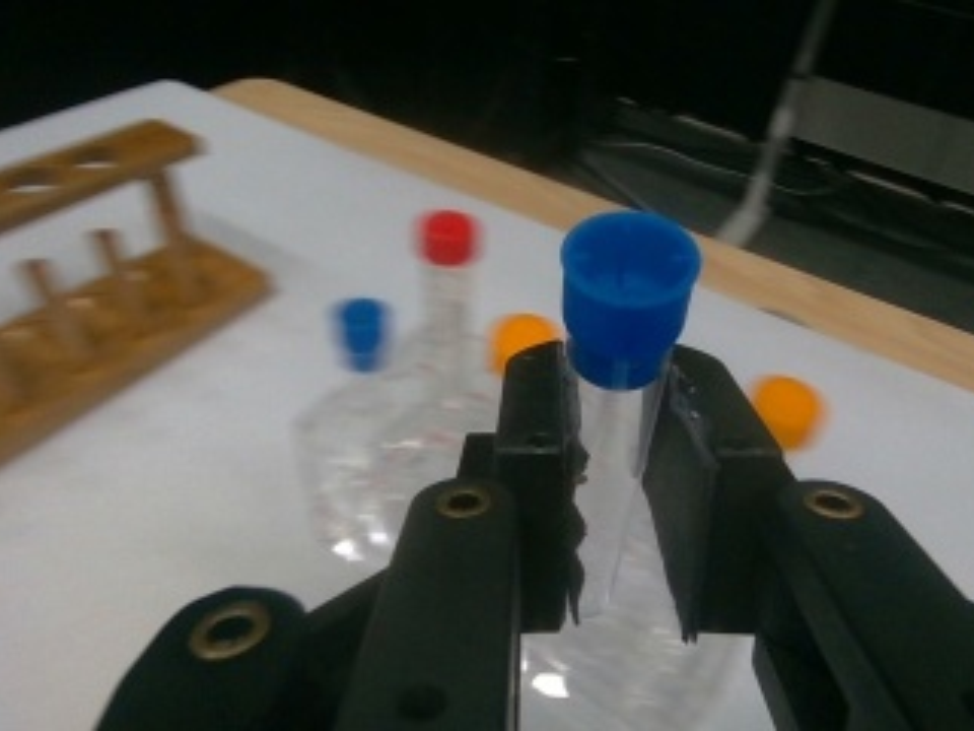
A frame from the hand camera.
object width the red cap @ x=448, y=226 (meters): 0.02
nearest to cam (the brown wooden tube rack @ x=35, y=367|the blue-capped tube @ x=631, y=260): blue-capped tube
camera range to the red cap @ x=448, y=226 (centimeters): 22
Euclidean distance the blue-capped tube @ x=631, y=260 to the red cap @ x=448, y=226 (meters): 0.16
